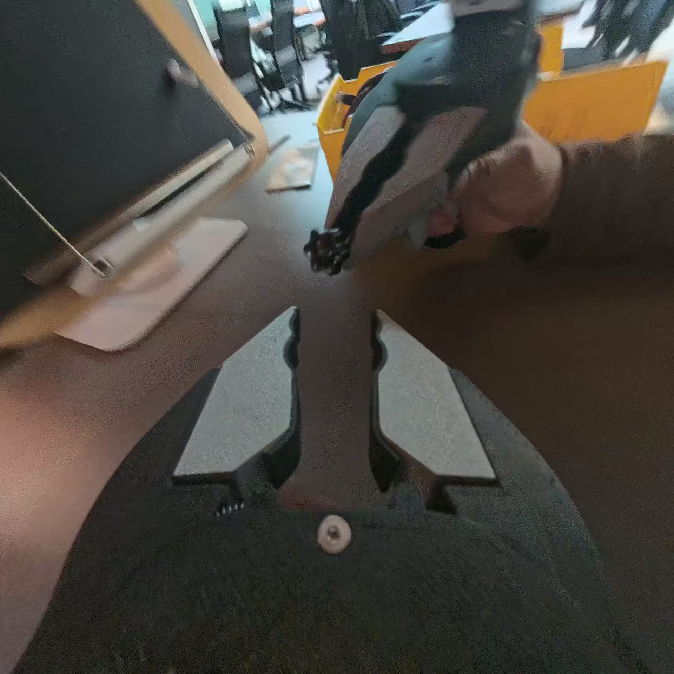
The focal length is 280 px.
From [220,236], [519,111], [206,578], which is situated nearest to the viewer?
[206,578]

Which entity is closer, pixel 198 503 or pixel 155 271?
pixel 198 503

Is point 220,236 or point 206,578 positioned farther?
point 220,236

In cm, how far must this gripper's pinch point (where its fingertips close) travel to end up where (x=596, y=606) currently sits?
12.9

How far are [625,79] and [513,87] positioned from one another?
186 mm

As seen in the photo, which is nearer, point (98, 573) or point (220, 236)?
point (98, 573)

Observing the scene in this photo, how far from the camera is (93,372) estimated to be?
254 millimetres

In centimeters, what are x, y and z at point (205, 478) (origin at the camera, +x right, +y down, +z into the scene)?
(-2.9, 3.1, 6.3)

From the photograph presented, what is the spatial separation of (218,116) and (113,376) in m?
0.27

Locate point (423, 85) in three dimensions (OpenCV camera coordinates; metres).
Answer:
(0.048, -0.138, 0.155)

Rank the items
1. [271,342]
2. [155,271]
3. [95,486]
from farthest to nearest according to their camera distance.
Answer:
[155,271] > [95,486] > [271,342]

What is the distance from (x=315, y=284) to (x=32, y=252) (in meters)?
0.20

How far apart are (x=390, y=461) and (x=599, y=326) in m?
0.21

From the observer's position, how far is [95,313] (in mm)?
306

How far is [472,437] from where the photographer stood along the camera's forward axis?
0.07 metres

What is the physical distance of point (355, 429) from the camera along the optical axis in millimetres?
182

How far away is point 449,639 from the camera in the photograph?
0.04 meters

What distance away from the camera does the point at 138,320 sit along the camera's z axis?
286 mm

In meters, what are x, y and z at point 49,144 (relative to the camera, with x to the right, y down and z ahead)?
(-0.194, -0.130, 0.191)

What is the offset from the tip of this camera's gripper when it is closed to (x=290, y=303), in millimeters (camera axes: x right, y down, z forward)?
(-44, -17, 116)

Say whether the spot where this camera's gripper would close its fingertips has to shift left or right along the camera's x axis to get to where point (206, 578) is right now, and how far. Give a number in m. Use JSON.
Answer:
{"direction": "left", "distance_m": 0.020}

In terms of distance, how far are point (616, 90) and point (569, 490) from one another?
309 millimetres

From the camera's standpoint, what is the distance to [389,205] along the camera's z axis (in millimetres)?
135

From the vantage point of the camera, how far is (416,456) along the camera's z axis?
0.07 metres

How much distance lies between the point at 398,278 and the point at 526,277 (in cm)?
10.5

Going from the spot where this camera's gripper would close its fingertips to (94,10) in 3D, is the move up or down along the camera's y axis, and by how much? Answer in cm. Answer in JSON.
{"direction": "up", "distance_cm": 24.8}

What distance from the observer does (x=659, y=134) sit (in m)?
0.18
